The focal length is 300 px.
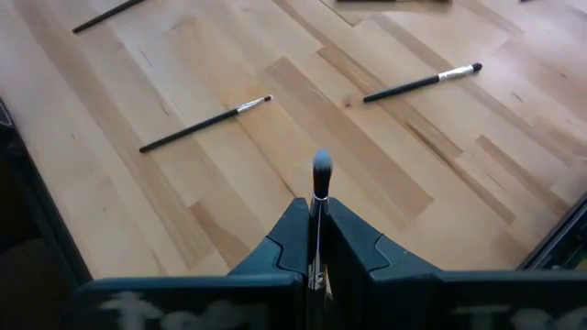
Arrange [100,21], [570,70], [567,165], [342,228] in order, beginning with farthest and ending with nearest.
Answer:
[100,21] > [570,70] > [567,165] > [342,228]

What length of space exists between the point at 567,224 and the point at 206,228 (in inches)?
11.93

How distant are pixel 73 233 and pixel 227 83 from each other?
0.206 m

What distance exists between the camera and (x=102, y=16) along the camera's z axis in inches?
14.60

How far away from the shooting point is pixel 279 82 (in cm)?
32.3

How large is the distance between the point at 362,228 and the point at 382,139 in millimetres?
228

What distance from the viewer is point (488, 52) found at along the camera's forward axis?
1.077 feet

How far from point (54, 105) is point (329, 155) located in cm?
30.3

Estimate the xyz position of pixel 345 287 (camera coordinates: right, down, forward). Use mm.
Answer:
(14, 32, 76)

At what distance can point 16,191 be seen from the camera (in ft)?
0.943

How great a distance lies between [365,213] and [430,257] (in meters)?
0.064

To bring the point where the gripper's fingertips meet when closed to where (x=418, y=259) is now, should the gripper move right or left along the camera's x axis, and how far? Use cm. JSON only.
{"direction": "right", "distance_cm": 1.7}

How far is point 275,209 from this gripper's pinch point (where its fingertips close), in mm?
166

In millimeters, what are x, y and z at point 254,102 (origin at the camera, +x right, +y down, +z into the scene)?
(-39, -64, 314)

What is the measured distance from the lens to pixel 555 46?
0.328 meters

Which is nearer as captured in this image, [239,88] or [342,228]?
[342,228]

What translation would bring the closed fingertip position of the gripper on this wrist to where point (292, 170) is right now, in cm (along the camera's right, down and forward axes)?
(-1.0, -1.2, 17.6)

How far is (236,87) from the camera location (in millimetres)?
323

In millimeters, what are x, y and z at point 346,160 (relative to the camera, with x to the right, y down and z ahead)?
(52, -2, 287)

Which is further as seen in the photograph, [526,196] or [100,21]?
[100,21]

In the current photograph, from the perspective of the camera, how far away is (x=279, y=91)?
0.320 m

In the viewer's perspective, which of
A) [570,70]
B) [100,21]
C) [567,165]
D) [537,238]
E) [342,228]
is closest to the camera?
[342,228]

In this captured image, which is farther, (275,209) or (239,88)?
(239,88)

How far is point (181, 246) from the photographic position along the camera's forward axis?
26.2cm

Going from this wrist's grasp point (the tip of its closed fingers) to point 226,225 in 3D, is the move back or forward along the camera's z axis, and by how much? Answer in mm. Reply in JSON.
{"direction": "forward", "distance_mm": 159}

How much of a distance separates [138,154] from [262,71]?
0.156 metres

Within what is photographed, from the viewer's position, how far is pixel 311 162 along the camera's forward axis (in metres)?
0.287
